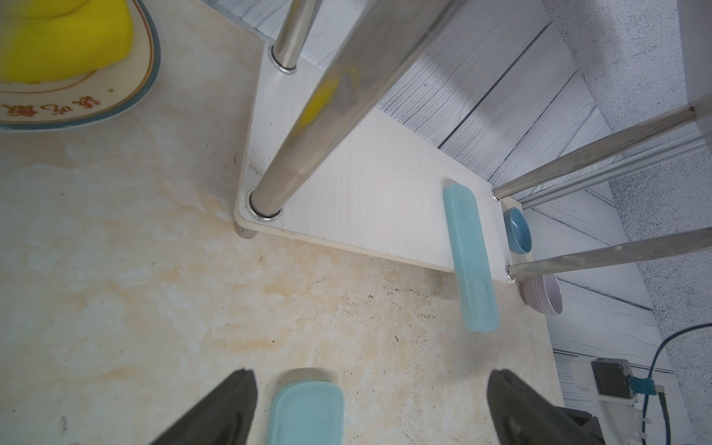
The point at 181,248 vs the point at 602,210, which is nearer the lens?
Answer: The point at 181,248
So how far away from us is the point at 465,293 in this picture? A rough figure will do.
Answer: 34cm
In terms of distance from the camera, does the point at 259,221 exceed the point at 465,151? Reply YES or NO.
Answer: NO
Distance to the point at 464,421 exceeds distance to the point at 99,313 by how much? A rough figure will do.
Answer: 21cm
Distance of the point at 99,313 relative to the point at 602,210? A rough figure will do.
Answer: 99cm
